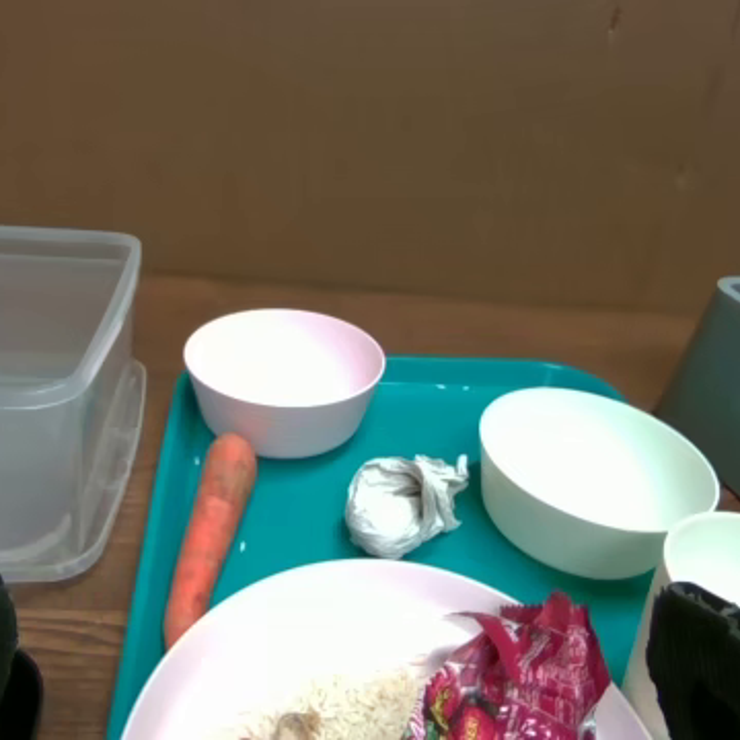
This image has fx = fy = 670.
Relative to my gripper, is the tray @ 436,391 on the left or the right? The tray @ 436,391? right.
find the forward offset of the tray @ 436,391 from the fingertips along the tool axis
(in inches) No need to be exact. 13 inches along the approach axis.
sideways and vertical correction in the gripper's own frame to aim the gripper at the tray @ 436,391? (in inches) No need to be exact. It's 3 inches to the right and 6 inches down in the gripper's frame.
